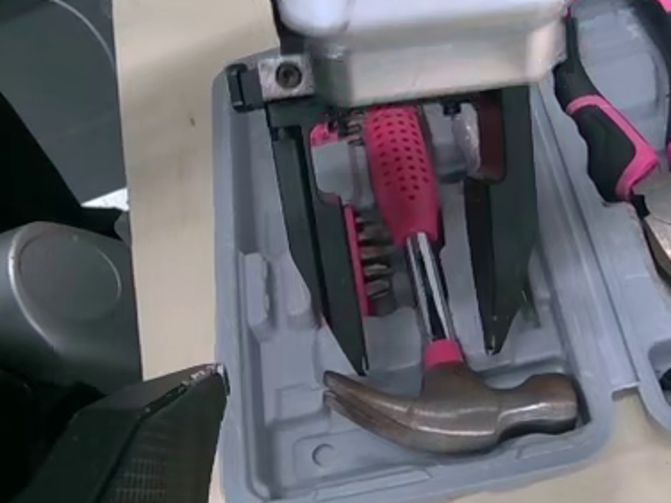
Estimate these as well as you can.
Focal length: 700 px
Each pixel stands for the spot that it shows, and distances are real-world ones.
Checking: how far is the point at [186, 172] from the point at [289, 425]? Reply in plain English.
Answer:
Roughly 13.5 centimeters.
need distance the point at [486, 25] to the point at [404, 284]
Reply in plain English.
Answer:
roughly 13.0 centimeters
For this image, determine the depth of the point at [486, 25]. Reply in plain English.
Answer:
I'd say 12.0 centimeters.
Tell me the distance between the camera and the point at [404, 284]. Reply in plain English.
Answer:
The point at [404, 284] sits about 23.9 centimeters away.
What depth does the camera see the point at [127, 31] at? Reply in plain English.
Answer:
It's about 37.9 centimeters away.
